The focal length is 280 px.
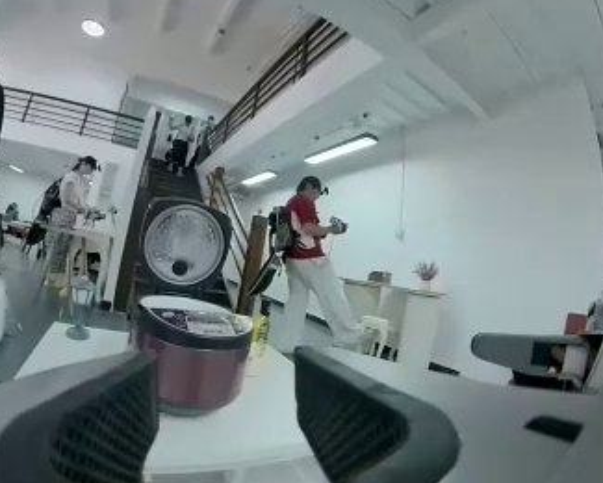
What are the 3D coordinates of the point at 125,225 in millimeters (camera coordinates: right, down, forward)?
(-1672, -130, 2322)

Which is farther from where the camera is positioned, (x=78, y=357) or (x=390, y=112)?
(x=390, y=112)

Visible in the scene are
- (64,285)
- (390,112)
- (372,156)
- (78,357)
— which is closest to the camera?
(78,357)

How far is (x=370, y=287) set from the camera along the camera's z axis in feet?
9.661

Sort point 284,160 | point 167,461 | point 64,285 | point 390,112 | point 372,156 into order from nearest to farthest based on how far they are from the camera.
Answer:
point 167,461, point 64,285, point 390,112, point 372,156, point 284,160

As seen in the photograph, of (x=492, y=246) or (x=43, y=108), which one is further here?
(x=43, y=108)

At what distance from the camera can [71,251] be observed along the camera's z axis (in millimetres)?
2141

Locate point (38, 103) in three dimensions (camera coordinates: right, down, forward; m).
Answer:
(-5.280, -2.839, 3.687)

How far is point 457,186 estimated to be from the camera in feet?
8.588

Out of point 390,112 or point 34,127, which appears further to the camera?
point 34,127

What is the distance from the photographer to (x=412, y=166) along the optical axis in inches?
120.45

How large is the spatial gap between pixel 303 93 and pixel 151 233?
2.595m

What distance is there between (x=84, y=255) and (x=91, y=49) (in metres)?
5.192

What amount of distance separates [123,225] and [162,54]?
4.987 metres

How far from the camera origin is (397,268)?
3.052 metres

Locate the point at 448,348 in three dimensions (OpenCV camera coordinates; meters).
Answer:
(1.340, 0.958, 2.453)

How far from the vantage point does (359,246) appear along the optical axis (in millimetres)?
3546

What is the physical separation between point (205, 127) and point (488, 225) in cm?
576.1

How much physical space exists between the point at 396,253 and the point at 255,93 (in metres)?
3.244

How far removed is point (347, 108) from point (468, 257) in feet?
5.870

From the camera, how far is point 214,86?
5.737 meters

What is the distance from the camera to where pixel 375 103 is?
2782mm

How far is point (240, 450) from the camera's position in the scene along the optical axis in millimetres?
420
